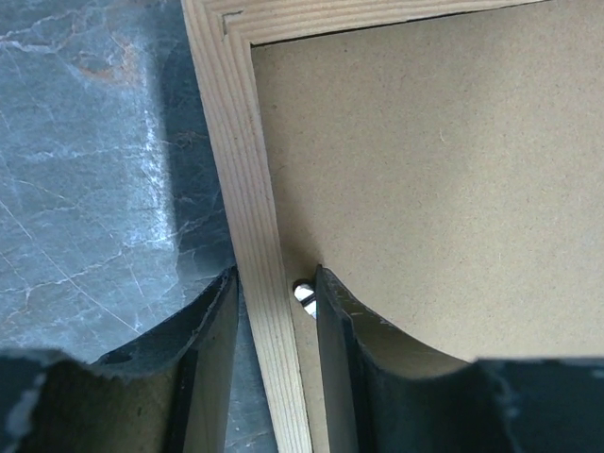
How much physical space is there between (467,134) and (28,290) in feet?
0.53

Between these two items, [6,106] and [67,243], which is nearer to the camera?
[6,106]

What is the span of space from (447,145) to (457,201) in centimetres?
2.2

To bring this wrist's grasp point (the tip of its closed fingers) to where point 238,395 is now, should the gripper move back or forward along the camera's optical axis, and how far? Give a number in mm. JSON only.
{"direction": "forward", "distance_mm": 38}

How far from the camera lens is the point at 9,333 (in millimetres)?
150

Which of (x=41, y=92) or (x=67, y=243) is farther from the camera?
(x=67, y=243)

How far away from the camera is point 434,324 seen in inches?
6.86

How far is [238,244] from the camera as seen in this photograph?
5.21 inches

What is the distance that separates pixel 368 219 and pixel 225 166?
0.06 m

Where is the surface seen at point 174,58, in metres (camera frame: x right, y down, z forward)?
(-0.037, -0.049, 0.117)

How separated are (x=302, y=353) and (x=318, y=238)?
0.06m

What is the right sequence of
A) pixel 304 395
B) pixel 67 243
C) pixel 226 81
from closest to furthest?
pixel 226 81 < pixel 67 243 < pixel 304 395

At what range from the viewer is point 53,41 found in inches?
4.30

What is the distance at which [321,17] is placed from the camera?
11.1 centimetres

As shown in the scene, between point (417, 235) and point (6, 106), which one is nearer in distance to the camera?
point (6, 106)

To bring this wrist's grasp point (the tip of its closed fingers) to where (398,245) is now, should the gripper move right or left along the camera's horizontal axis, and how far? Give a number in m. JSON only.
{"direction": "right", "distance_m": 0.045}

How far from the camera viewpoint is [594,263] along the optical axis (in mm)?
172

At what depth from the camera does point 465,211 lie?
0.493 ft

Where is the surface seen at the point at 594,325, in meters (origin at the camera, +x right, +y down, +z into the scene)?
(0.132, 0.045, 0.190)

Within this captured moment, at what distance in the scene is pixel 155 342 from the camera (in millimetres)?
82

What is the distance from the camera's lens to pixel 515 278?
0.17 m

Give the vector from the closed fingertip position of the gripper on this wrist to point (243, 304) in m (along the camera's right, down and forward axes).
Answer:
(-0.014, 0.011, 0.010)

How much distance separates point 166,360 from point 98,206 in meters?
0.08

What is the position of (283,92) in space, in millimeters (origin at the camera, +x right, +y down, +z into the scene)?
(-6, -39, 120)

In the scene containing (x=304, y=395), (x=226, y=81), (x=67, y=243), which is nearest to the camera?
(x=226, y=81)

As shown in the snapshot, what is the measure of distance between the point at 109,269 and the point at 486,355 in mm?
165

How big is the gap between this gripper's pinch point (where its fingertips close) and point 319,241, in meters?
0.02
